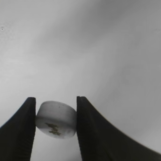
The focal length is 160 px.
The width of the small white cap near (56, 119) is 2.7cm.
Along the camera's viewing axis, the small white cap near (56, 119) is 10.2cm out.
